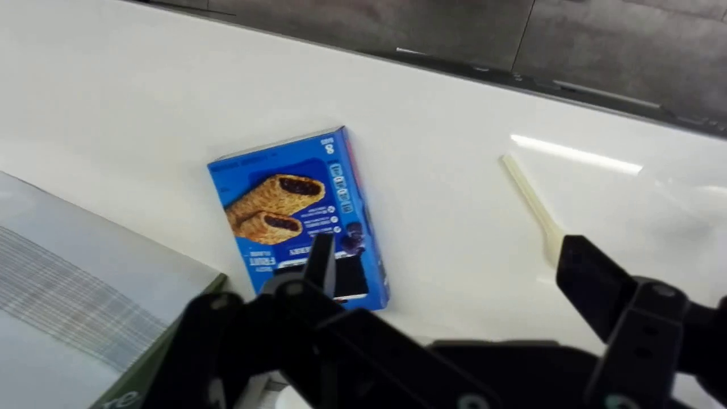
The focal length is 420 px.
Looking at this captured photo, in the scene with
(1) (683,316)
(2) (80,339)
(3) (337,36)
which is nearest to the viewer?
(1) (683,316)

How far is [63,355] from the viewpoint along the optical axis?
0.38 meters

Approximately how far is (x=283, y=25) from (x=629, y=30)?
0.93 m

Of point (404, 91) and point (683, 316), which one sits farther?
point (404, 91)

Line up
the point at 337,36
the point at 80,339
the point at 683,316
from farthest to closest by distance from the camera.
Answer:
the point at 337,36
the point at 80,339
the point at 683,316

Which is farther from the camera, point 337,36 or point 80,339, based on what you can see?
point 337,36

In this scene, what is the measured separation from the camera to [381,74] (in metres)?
0.41

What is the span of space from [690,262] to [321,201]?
37.8cm

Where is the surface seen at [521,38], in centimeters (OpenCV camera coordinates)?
(41.5, -45.0, 111.3)

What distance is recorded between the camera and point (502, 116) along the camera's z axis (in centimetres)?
40.2

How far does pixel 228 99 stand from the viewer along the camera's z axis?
44.6 cm

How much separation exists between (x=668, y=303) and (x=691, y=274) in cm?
41.0

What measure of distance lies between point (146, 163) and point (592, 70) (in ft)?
3.63

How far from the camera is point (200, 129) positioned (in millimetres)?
464

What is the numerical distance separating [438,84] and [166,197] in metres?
0.34

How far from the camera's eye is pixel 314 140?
0.40 m

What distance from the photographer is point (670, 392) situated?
0.07 metres

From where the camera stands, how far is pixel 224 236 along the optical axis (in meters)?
0.51

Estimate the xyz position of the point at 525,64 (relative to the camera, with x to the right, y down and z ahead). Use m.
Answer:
(0.435, -0.387, 1.133)

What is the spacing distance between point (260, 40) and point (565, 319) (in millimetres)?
444

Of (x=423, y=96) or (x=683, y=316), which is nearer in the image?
(x=683, y=316)

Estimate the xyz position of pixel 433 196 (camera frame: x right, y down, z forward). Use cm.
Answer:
(7.2, -1.1, 44.3)

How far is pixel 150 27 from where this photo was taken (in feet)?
1.42
